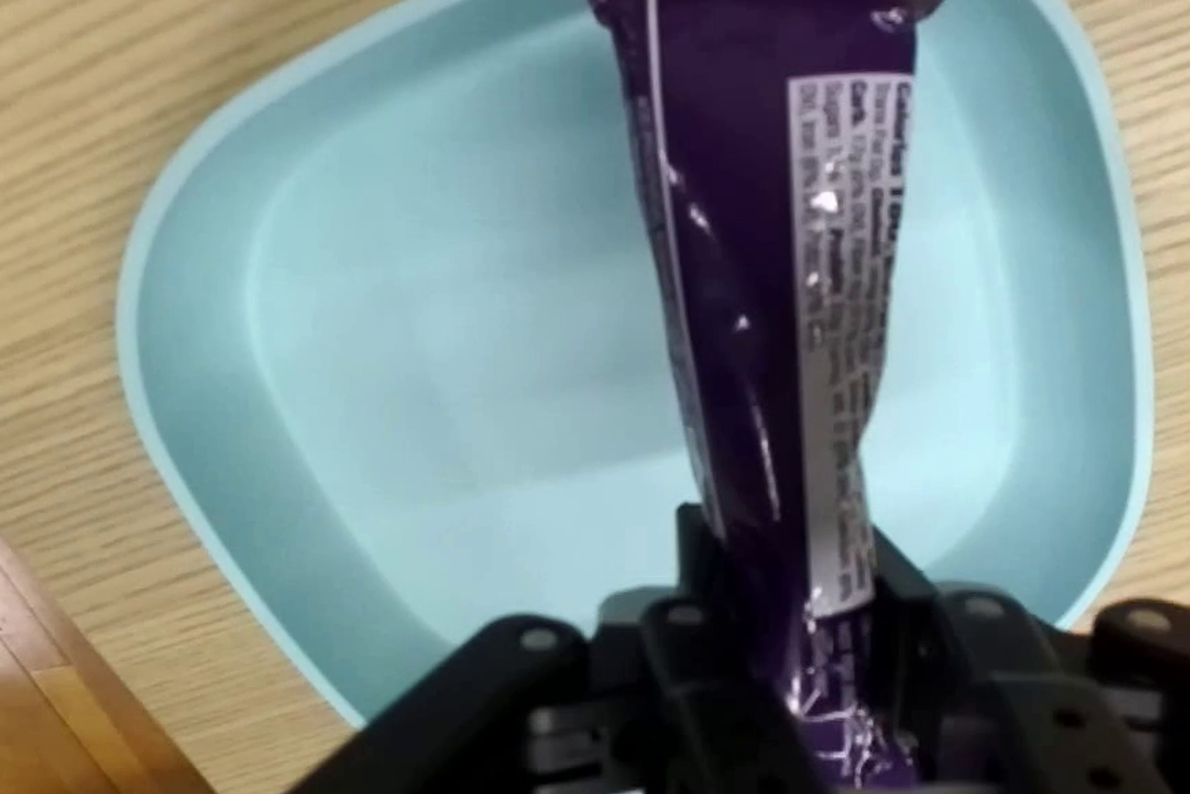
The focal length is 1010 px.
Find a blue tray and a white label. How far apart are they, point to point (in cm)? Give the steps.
Blue tray: pixel (395, 357), depth ~ 21.3 cm
White label: pixel (846, 106), depth ~ 11.3 cm
Offset in the image plane ~ 7.2 cm
Depth offset = 21.3 - 11.3 = 10.0 cm
Distance = sqrt(offset in the image plane**2 + depth offset**2) = sqrt(7.2**2 + 10.0**2) = 12.3 cm
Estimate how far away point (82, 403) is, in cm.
22.0
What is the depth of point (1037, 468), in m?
0.23
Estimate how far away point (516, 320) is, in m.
0.21
